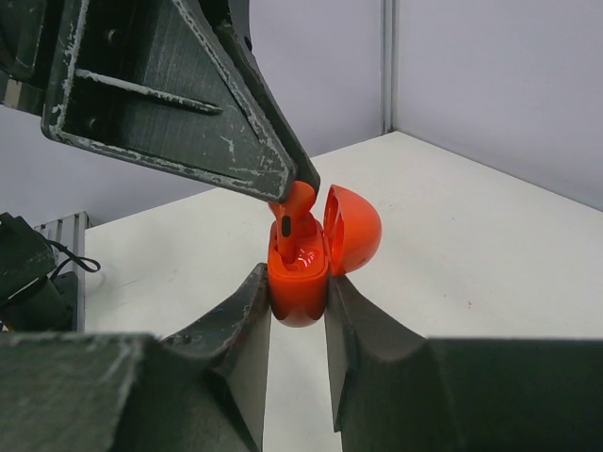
For this image, determine the depth of point (327, 228). Use inches. Answer in a sentence.
It's 5.3 in away.

Determine whether point (193, 56) is positioned at a distance of less than 10 in from the camera. Write 1 for yes and 0 for no.
1

Depth of point (400, 187) from the viewer, in inches? Answer in a sentence.
The camera is 25.7 in from point (400, 187).

If you measured straight from point (327, 228) to point (400, 187) with a ruler, what would you get, in inches? Tell me briefly.
approx 21.6 in

Could you estimate how far point (326, 111) is from the camera, in inches? Tell me briefly.
Estimated at 33.8 in.

I'd like to know the distance between point (301, 363) and point (193, 56). Use inches. Tell me briefly.
Straight line: 12.7 in.

